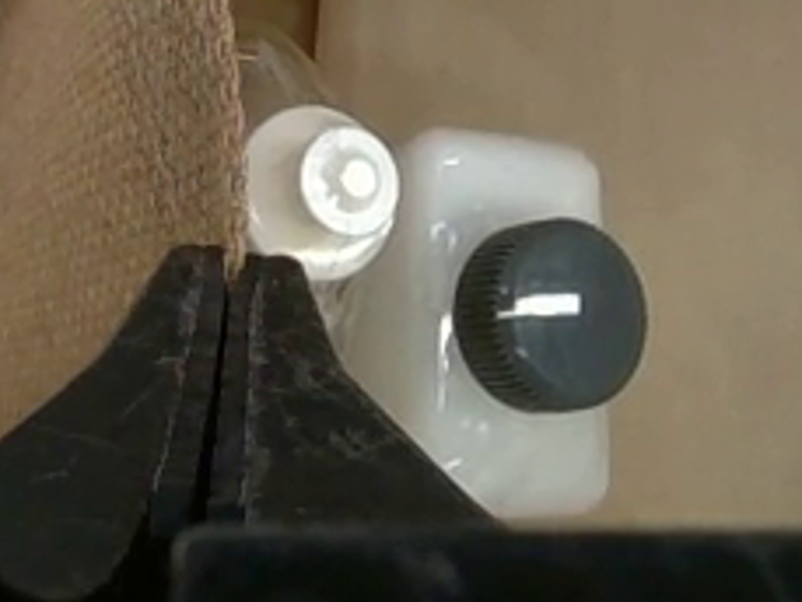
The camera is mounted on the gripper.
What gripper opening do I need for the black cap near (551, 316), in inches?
1.4 inches
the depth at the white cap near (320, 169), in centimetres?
22.5 centimetres
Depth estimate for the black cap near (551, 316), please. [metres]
0.249 metres
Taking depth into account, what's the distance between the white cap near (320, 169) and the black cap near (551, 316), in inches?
2.2 inches
